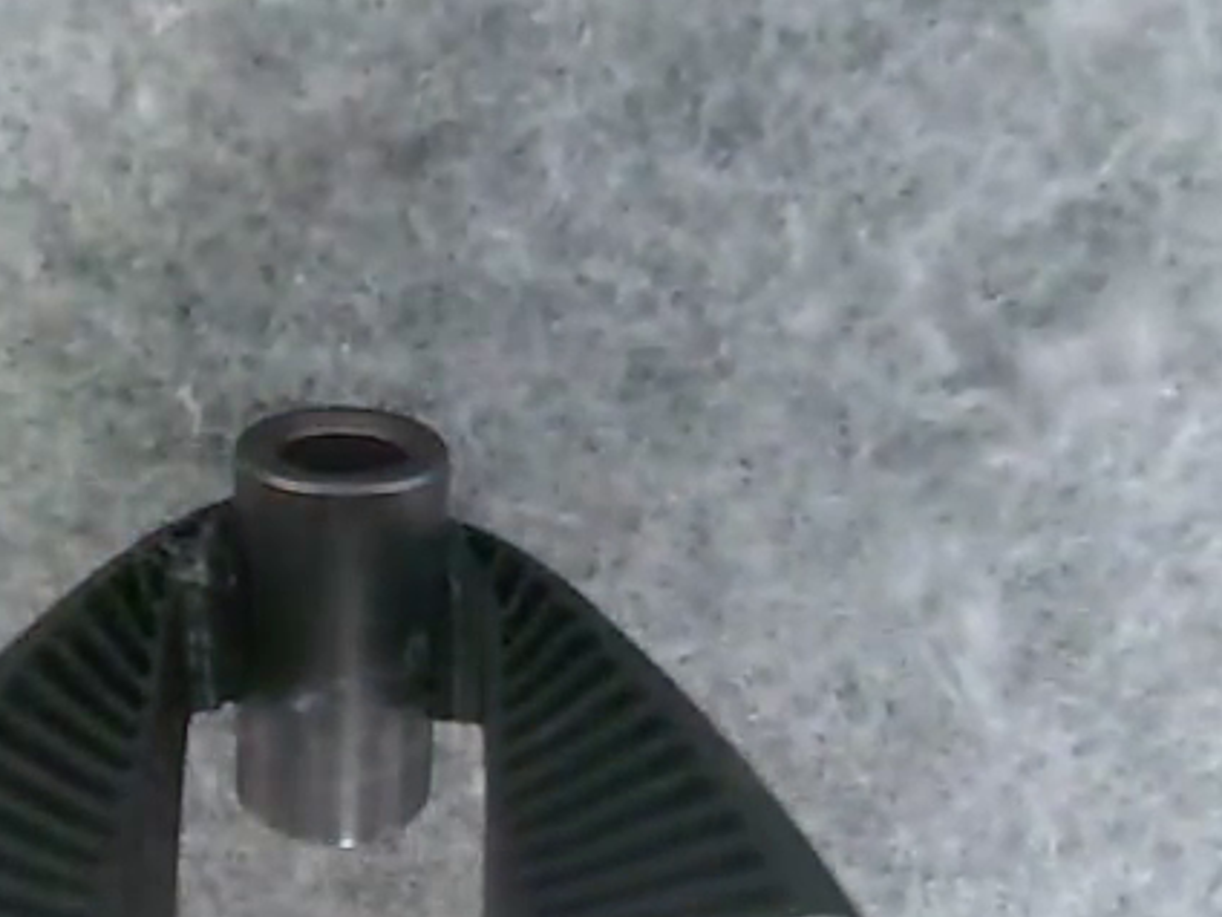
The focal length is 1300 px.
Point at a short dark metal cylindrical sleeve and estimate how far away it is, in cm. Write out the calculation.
Location: (344, 488)
Edge pixels: (341, 410), (341, 843)
Size in the image = 843 - 410 = 433 px
Actual size ~ 3.9 cm
Distance = focal length * actual size / size in the image = 1300 * 3.9 / 433 = 11.7 cm
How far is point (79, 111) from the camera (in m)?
0.121
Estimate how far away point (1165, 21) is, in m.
0.118
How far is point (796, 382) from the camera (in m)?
0.126
